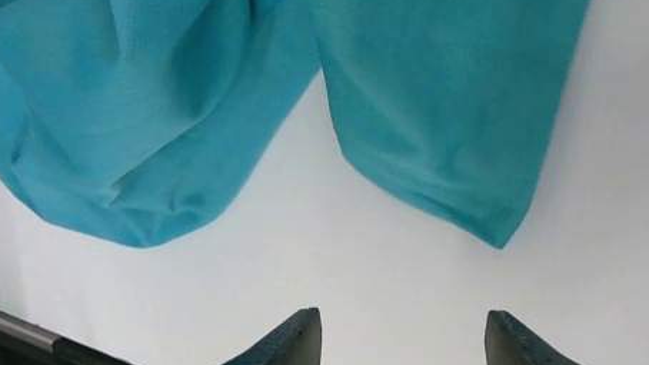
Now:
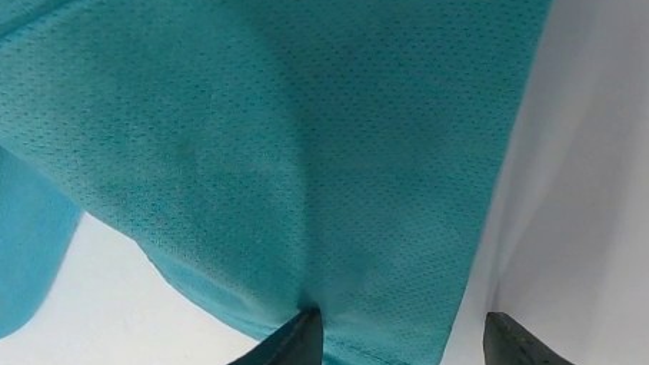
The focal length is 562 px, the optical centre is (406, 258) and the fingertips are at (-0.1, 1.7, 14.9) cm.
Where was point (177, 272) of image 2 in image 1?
[364, 130]
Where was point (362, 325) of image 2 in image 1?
[478, 177]
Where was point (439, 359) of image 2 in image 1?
[530, 200]
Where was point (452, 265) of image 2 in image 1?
[541, 122]
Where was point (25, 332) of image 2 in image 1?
[220, 221]
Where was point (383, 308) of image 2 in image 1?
[495, 158]
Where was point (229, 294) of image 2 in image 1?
[407, 140]
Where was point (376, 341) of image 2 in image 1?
[486, 190]
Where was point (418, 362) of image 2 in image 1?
[514, 205]
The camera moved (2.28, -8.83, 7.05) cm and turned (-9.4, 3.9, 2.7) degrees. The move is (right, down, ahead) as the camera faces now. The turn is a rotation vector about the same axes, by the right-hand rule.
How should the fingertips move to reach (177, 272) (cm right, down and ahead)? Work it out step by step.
In image 1: (364, 130)
Lens distortion: small
Corrected for the turn = (364, 130) rotated by (9.4, -3.9, -2.7) degrees = (313, 30)
Parallax in y = 30 - 272 = -242 px
Pixels from centre = 30 - 258 = -228 px
Depth = (focal length × move down - pixels from centre × move ahead) / parallax = (562 × (-8.83) - (-228) × 7.05) / (-242) = (-4962.46 - (-1607.4)) / (-242) = -3355.06 / (-242) = 13.9 cm
Right of the camera = (x - centre x) × depth / focal length = (177 - 406) × 13.9 / 562 = -5.7 cm
Down from the camera = (y - centre y) × depth / focal length = (272 - 258) × 13.9 / 562 = 0.3 cm
From the fingertips = (right, down, depth) - fingertips = (-5.7, 0.3, 13.9) - (-0.1, 1.7, 14.9) = (-5.6, -1.4, -1.0) cm
Is that point where the fingertips would close? no
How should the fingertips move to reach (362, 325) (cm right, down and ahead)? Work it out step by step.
In image 1: (478, 177)
Lens distortion: small
Corrected for the turn = (478, 177) rotated by (9.4, -3.9, -2.7) degrees = (435, 78)
Parallax in y = 78 - 325 = -247 px
Pixels from centre = 78 - 258 = -180 px
Depth = (focal length × move down - pixels from centre × move ahead) / parallax = (562 × (-8.83) - (-180) × 7.05) / (-247) = (-4962.46 - (-1269)) / (-247) = -3693.46 / (-247) = 15.0 cm
Right of the camera = (x - centre x) × depth / focal length = (362 - 406) × 15.0 / 562 = -1.2 cm
Down from the camera = (y - centre y) × depth / focal length = (325 - 258) × 15.0 / 562 = 1.8 cm
From the fingertips = (right, down, depth) - fingertips = (-1.2, 1.8, 15.0) - (-0.1, 1.7, 14.9) = (-1.1, 0.1, 0.1) cm
Is that point where the fingertips would close? yes
